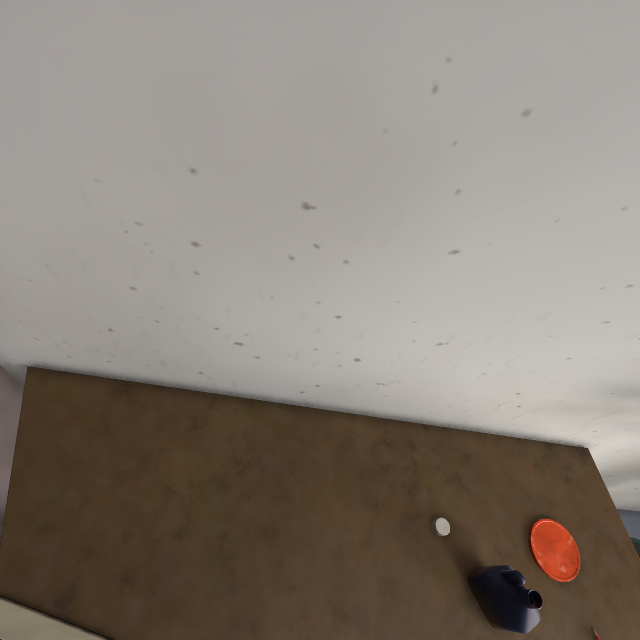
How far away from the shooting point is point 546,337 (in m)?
0.67

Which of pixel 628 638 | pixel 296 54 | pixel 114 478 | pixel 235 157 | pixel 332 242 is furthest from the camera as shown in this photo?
pixel 628 638

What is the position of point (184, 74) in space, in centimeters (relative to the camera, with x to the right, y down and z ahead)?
(-12.5, -22.6, 35.4)

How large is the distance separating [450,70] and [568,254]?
1.000 ft

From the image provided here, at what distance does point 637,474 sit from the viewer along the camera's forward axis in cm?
132.6

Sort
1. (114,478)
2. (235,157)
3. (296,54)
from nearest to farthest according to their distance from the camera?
(296,54) → (235,157) → (114,478)

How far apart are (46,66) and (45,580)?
2.645 ft

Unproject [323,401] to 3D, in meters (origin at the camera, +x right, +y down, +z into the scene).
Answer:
(0.009, 0.203, 0.958)

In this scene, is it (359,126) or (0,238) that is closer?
(359,126)

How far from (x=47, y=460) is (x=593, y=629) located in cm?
122.7

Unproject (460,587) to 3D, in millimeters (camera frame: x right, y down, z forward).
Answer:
(306, 582, 836)

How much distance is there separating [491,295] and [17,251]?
710 millimetres

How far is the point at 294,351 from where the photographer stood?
2.498ft

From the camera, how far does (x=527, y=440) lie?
3.547 feet

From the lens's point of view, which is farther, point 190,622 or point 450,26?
point 190,622

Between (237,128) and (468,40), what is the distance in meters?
0.22

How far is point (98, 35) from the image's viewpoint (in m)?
0.33

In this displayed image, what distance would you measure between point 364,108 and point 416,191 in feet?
0.38

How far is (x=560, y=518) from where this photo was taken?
0.98 meters

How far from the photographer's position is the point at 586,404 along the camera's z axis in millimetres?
887

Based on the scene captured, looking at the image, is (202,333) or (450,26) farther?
(202,333)

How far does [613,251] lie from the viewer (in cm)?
50.1

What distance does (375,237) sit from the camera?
50.4 centimetres
